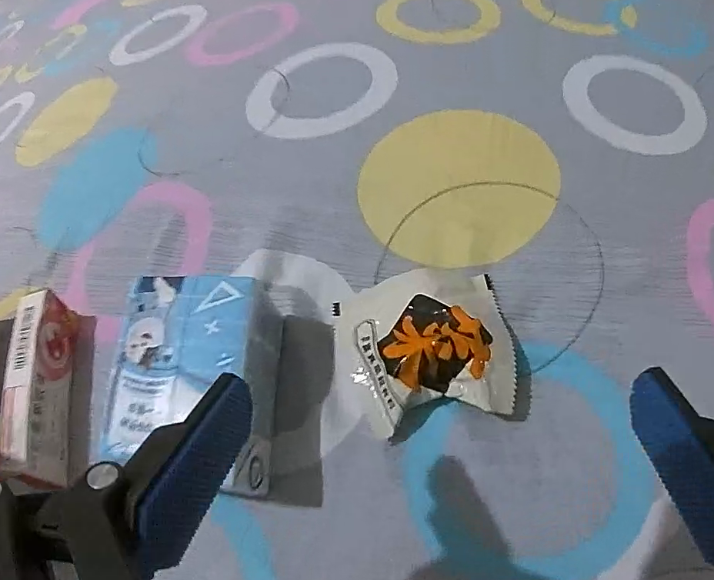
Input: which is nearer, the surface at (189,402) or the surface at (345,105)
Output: surface at (189,402)
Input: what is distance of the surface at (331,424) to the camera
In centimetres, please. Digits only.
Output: 19.6
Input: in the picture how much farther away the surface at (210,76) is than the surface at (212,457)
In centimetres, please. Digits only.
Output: 23.7
